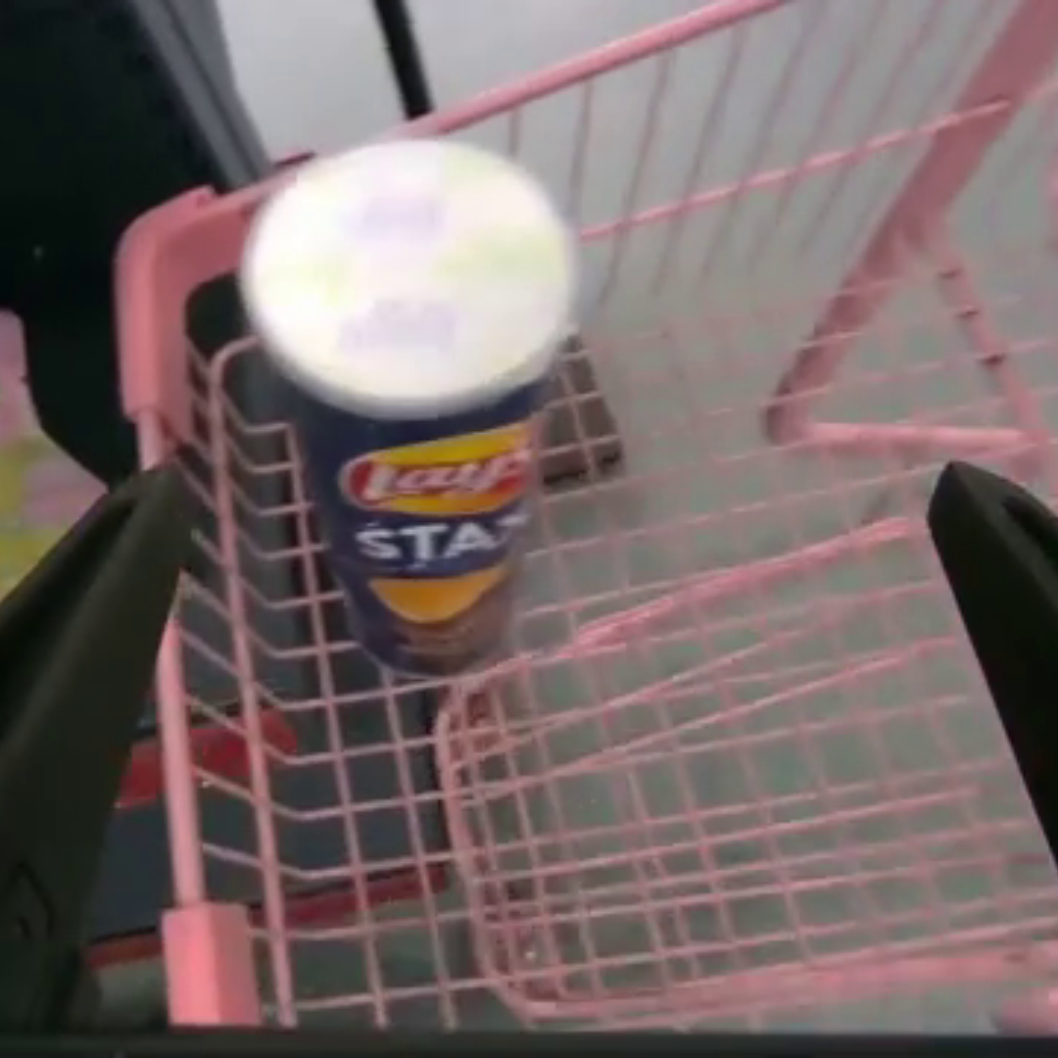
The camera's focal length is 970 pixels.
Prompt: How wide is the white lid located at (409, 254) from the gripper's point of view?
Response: about 0.070 m

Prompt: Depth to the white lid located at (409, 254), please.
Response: about 0.203 m

